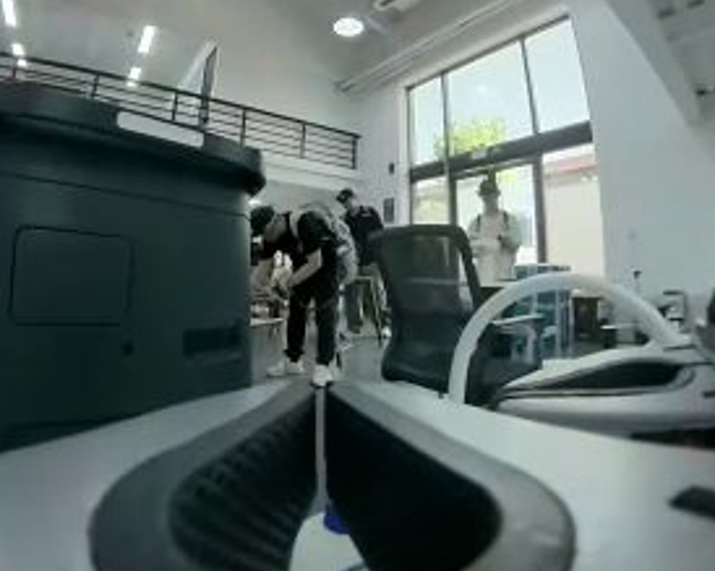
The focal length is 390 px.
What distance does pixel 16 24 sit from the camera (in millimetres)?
3516

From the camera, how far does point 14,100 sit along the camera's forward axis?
12.55 inches

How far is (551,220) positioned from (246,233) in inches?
212.60

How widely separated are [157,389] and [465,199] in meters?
6.231

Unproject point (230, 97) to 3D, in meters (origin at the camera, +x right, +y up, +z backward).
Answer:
(-2.097, 3.064, -5.760)

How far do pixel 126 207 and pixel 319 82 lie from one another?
7.302 meters

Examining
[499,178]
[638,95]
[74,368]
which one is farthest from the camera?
[499,178]

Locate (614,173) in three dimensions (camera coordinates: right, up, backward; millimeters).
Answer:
(3082, 1172, -4170)

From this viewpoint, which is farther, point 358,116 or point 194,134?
point 358,116

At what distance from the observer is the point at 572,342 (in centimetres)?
455.7

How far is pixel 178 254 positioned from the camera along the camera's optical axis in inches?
22.24

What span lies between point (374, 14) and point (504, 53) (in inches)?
96.28

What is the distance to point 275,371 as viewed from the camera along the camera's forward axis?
2976 mm

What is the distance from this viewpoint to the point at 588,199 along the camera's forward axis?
474.9 cm

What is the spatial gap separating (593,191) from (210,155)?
538.5cm

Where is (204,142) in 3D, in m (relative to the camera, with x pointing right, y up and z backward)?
(-0.223, 0.203, -0.516)

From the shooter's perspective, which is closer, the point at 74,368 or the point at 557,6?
the point at 74,368

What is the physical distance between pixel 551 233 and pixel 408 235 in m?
4.492

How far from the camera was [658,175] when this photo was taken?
3.778 meters

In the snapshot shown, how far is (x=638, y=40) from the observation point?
2.107 metres

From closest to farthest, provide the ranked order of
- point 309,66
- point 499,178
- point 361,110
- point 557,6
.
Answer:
1. point 557,6
2. point 499,178
3. point 309,66
4. point 361,110

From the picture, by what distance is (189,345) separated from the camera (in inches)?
23.31

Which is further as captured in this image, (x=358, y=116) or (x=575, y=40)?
(x=358, y=116)
